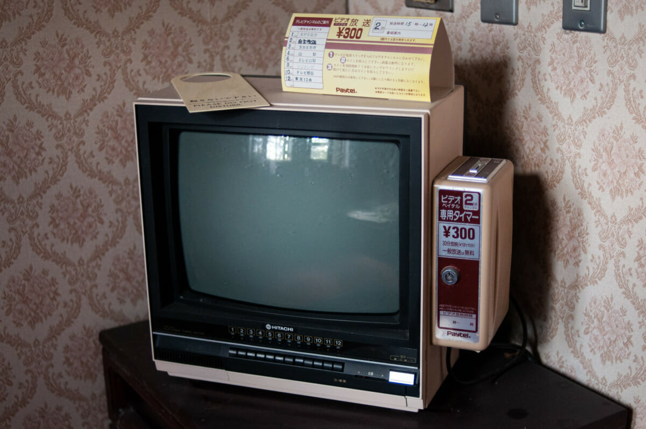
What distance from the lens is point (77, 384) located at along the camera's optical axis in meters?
1.50

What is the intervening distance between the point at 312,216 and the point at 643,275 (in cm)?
58

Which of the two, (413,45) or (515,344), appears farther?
(515,344)

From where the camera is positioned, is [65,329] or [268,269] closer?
[268,269]

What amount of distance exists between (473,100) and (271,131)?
0.51 metres

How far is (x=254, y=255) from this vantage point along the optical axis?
117 centimetres

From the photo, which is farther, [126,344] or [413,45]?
[126,344]

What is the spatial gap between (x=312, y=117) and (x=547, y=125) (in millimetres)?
480

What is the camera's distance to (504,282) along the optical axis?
1.15 meters

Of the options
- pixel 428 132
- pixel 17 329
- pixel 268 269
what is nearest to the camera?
pixel 428 132

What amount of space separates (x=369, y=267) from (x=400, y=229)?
0.10 meters

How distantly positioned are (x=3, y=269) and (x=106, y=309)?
0.25 meters

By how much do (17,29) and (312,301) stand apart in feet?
2.63

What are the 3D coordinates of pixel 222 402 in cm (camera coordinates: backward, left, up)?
(-119, 19, -35)

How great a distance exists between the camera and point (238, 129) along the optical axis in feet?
3.59

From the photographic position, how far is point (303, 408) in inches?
45.8

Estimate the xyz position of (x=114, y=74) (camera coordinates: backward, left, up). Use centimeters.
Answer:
(-140, 45, 31)

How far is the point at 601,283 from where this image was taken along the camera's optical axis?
1.17 metres

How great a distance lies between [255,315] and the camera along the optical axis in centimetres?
118

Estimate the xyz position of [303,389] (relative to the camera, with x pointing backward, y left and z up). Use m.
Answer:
(-1.17, 0.04, -0.32)

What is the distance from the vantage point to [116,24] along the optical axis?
1374 mm

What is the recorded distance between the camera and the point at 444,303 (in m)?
1.05

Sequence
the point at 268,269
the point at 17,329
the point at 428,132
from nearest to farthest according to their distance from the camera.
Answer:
1. the point at 428,132
2. the point at 268,269
3. the point at 17,329
